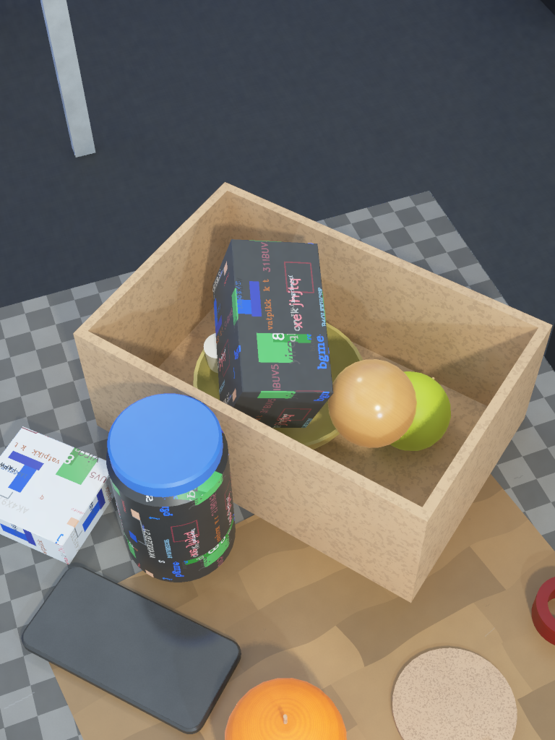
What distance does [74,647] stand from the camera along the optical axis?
0.739 m

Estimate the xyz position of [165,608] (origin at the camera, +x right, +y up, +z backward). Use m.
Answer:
(-0.083, -0.175, -0.758)

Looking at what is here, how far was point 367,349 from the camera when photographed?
913 mm

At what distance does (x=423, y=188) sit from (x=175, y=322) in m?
1.189

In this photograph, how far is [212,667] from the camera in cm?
72.9

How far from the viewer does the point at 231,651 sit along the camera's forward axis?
0.736m

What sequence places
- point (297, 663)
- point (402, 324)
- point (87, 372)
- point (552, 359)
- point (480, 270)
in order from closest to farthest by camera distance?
point (297, 663) < point (87, 372) < point (402, 324) < point (480, 270) < point (552, 359)

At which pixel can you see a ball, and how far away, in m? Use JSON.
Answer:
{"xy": [372, 403], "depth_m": 0.744}

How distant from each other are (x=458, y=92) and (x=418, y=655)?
1654mm

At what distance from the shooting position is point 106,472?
31.68 inches

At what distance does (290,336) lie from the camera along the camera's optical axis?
76.8 centimetres

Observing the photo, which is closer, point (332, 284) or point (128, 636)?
point (128, 636)

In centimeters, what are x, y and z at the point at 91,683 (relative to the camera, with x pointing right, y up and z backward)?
(-13.2, -22.2, -72.9)

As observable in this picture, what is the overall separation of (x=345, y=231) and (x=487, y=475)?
0.306 meters

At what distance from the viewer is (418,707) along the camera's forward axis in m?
0.713

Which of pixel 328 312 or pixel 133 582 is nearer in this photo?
pixel 133 582

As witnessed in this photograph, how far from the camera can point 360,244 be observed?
2.722 feet

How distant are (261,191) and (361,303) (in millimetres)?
1153
